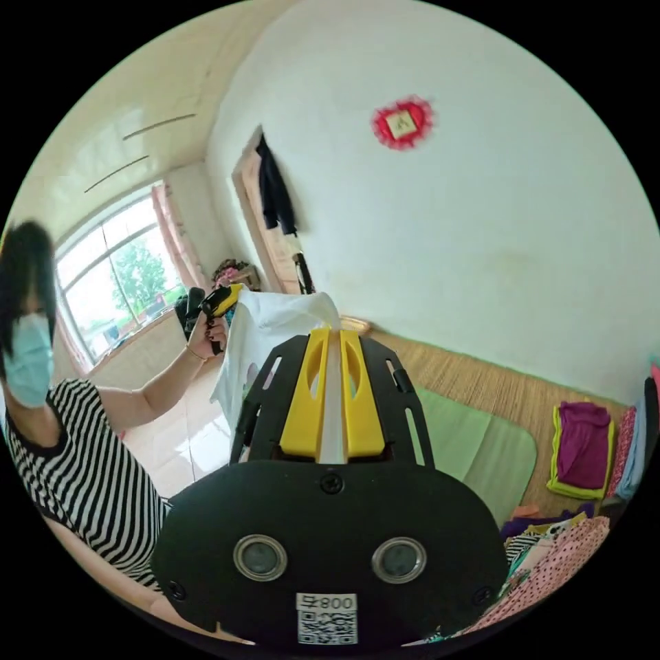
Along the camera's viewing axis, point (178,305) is 7.9 feet out.
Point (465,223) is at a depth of 1.7 feet.
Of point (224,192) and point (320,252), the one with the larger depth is point (224,192).
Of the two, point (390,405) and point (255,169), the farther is point (255,169).
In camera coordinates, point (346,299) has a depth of 4.1 feet.
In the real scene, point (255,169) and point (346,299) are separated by 4.9 feet, point to point.
